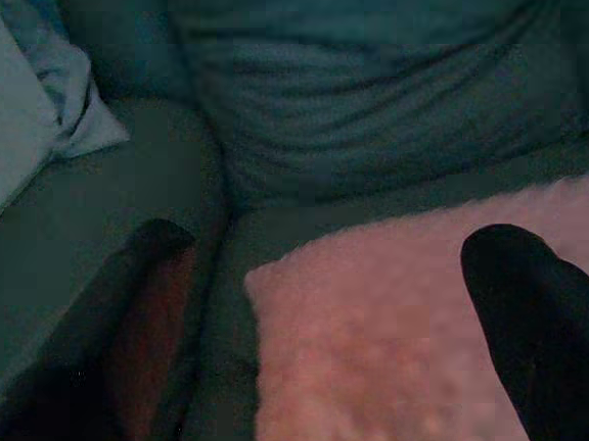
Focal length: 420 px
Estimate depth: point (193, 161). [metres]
0.438 m.

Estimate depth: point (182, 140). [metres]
0.445 m.

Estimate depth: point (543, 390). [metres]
0.068 m.

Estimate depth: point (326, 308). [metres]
0.243 m.

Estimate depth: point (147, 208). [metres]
0.362 m.

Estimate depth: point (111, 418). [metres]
0.064 m.

